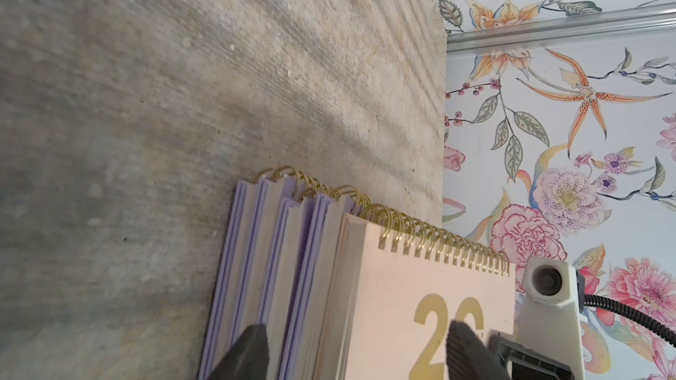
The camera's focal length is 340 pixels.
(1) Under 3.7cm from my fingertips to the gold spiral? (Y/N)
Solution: N.
